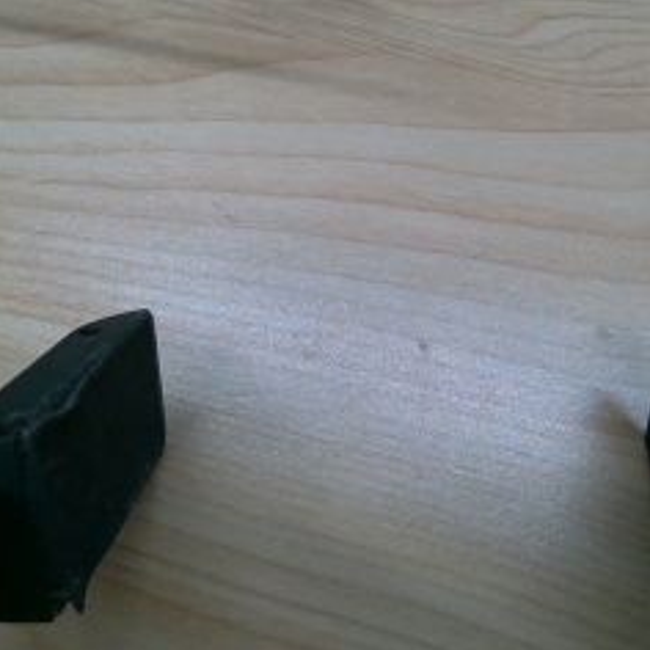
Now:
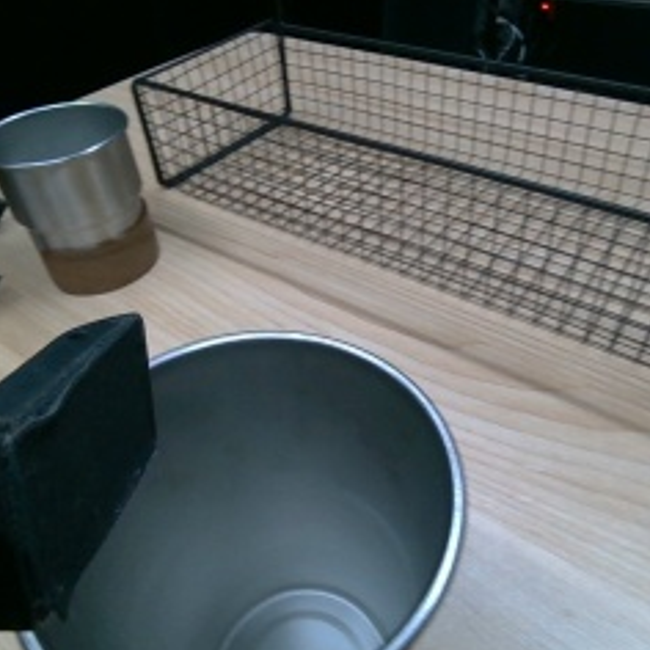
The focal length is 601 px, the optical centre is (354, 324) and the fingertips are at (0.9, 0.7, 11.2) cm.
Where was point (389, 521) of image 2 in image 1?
out of view
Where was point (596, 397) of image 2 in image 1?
[169, 30]
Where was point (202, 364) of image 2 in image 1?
out of view
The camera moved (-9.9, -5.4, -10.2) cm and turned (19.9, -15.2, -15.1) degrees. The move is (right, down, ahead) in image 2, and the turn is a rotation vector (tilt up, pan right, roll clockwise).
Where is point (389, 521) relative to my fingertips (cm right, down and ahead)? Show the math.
Same point in image 1: out of view, so can't triangulate
Depth ≈ 16.8 cm
Right of the camera = (x − centre x) × depth ÷ focal length = (389 − 354) × 16.8 ÷ 601 = 1.0 cm
Down from the camera = (y − centre y) × depth ÷ focal length = (521 − 324) × 16.8 ÷ 601 = 5.5 cm
Offset = (right, down, depth) − fingertips = (1.0, 5.5, 16.8) − (0.9, 0.7, 11.2) = (0.1, 4.8, 5.6) cm
Would the fingertips close on that exact spot? no
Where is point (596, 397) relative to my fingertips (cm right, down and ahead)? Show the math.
Same point in image 1: (169, 30)
Lens distortion: small
Corrected for the turn = (169, 30) rotated by (-19.9, 15.2, 15.1) degrees = (390, 250)
Parallax in x = 390 − 596 = -206 px
Pixels from centre = 390 − 354 = 36 px
Depth = (focal length × move right − pixels from centre × move ahead) ÷ parallax = (601 × (-9.9) − 36 × (-10.2)) ÷ (-206) = (-5949.9 − (-367.2)) ÷ (-206) = -5582.7 ÷ (-206) = 27.1 cm
Right of the camera = (x − centre x) × depth ÷ focal length = (596 − 354) × 27.1 ÷ 601 = 10.9 cm
Down from the camera = (y − centre y) × depth ÷ focal length = (397 − 324) × 27.1 ÷ 601 = 3.3 cm
Offset = (right, down, depth) − fingertips = (10.9, 3.3, 27.1) − (0.9, 0.7, 11.2) = (10.0, 2.6, 15.9) cm
Would the fingertips close on that exact spot? no
